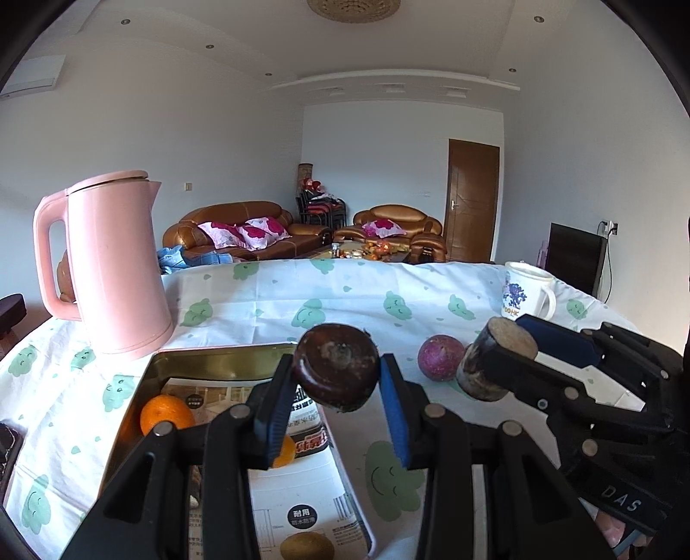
What is the depth value of the dark brown round fruit at (x=335, y=371)? Round it. Answer in a sentence.
The depth at the dark brown round fruit at (x=335, y=371) is 0.10 metres.
How much farther away does the pink kettle at (x=112, y=262) sit than the orange at (x=166, y=414)? Round it. Answer in a sentence.
The depth of the pink kettle at (x=112, y=262) exceeds that of the orange at (x=166, y=414) by 0.07 metres.
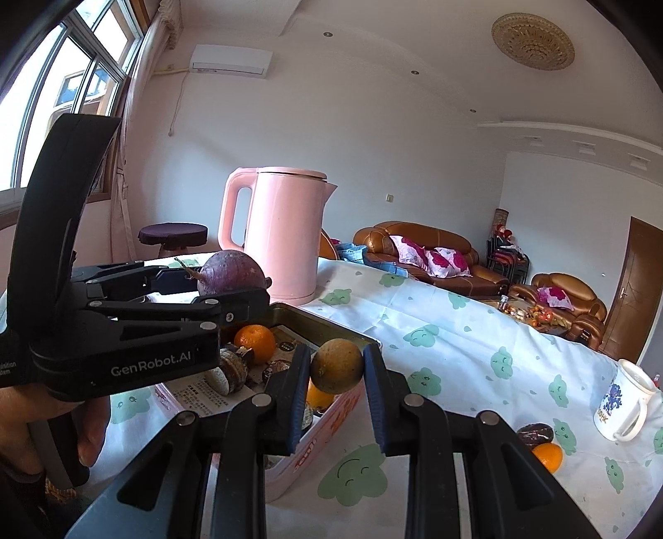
What is the depth value of the small brown round fruit at (x=337, y=366)? Round it. Answer in a sentence.
The depth at the small brown round fruit at (x=337, y=366) is 0.11 metres.
How much farther away does pixel (x=483, y=120) sit than pixel (x=216, y=406)? Round it. Answer in a sentence.
The depth of pixel (x=483, y=120) exceeds that of pixel (x=216, y=406) by 2.71 metres.
